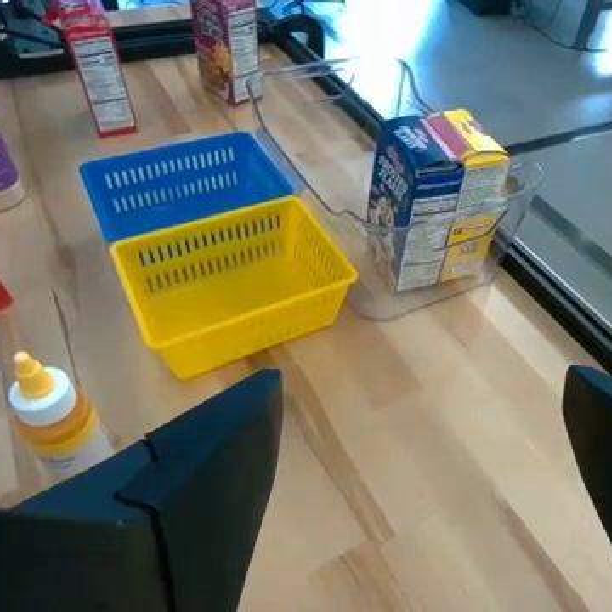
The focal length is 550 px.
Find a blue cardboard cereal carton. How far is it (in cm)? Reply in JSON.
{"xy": [439, 162], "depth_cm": 38.9}
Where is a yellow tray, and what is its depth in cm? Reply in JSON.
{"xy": [238, 277], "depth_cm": 46.7}
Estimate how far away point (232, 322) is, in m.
0.365
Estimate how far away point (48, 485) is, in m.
0.335
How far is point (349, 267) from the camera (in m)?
0.410
